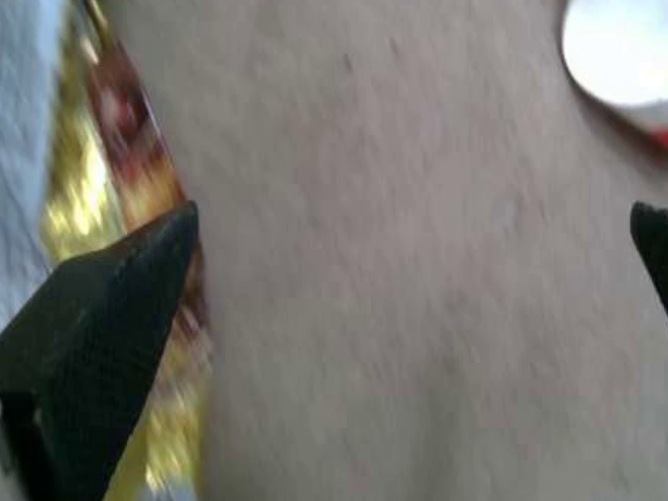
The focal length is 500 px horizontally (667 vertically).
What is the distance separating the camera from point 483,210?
0.229 meters

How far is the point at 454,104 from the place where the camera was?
0.228 metres

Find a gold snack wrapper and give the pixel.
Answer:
[16,136]

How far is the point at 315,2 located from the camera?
204mm

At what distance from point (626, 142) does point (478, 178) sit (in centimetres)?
11.3

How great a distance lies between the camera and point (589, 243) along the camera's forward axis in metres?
0.255

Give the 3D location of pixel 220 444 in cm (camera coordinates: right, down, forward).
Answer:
(-3.9, 4.9, 17.5)

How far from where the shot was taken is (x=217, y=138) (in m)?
0.184

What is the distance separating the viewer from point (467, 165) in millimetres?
228

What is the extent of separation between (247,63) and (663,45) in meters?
0.208

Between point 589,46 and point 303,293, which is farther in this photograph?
point 589,46

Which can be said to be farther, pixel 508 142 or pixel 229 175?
pixel 508 142

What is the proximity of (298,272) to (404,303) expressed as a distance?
0.048 m

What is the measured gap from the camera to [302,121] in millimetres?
198

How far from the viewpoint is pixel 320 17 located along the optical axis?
0.671 ft

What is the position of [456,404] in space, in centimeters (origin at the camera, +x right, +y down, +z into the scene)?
(5.3, 5.0, 21.5)

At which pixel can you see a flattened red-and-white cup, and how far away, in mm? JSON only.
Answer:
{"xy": [652, 36], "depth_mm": 236}

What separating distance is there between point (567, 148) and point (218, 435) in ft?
0.663
